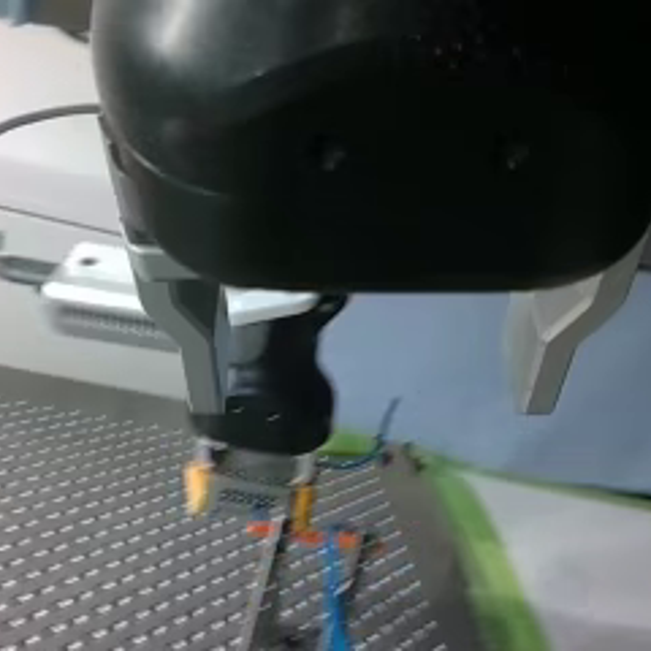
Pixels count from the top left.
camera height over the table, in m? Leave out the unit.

0.290

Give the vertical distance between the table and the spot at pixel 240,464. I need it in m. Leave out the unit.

0.095

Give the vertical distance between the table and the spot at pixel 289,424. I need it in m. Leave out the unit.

0.131

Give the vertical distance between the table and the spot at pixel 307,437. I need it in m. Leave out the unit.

0.126

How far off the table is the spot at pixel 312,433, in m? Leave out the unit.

0.128

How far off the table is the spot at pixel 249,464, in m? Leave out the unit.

0.097

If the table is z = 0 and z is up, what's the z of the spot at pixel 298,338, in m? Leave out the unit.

0.170

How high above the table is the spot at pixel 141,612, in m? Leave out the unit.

0.000

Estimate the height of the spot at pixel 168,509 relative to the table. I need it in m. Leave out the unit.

0.000

